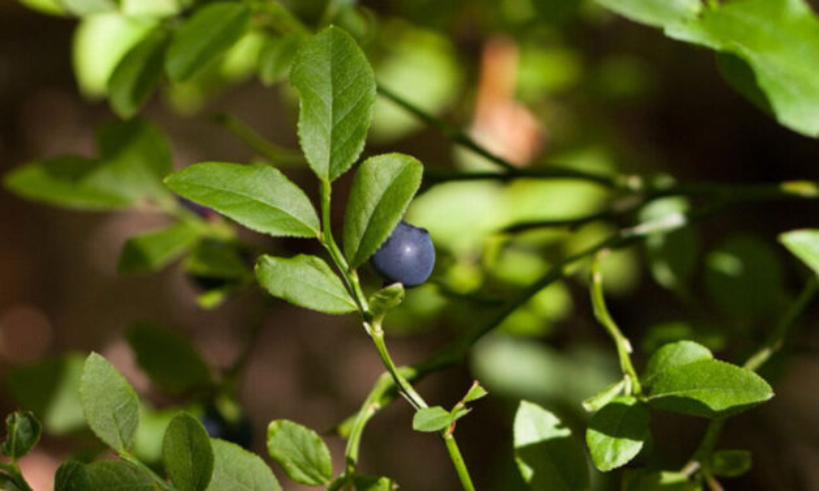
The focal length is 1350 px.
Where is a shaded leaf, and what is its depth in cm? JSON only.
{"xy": [248, 196], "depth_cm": 15.5}
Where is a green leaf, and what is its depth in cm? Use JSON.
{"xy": [333, 101], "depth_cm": 15.6}
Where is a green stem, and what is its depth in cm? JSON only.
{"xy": [613, 327], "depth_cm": 17.9}
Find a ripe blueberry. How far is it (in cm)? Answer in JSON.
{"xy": [405, 256], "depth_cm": 16.2}
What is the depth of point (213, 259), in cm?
21.0
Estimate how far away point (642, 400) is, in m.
0.159
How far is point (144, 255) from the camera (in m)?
0.205
